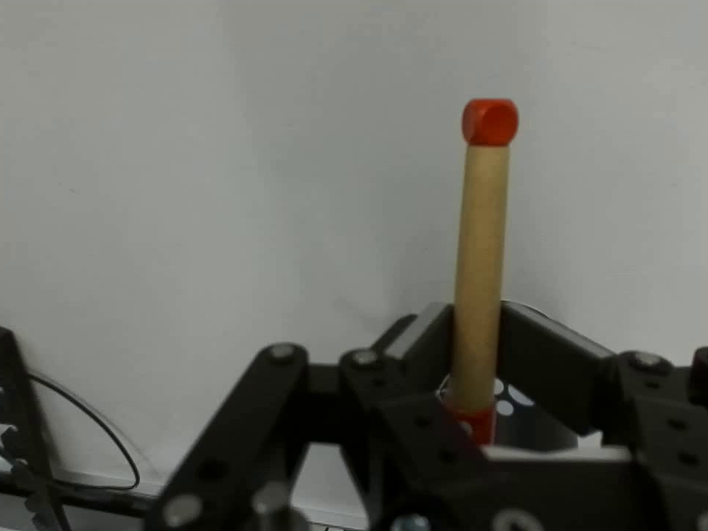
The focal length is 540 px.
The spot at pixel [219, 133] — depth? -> Roughly 27.6 centimetres.
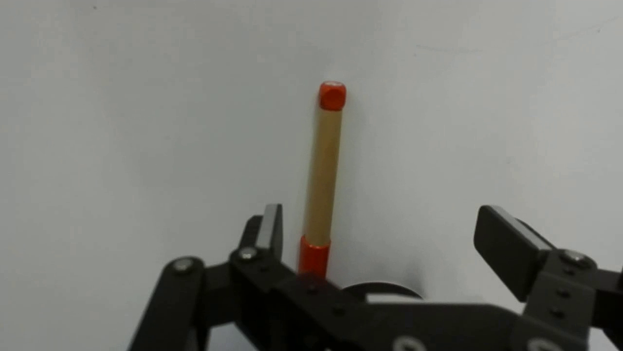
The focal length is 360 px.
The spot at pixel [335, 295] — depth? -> Roughly 9.0 centimetres.
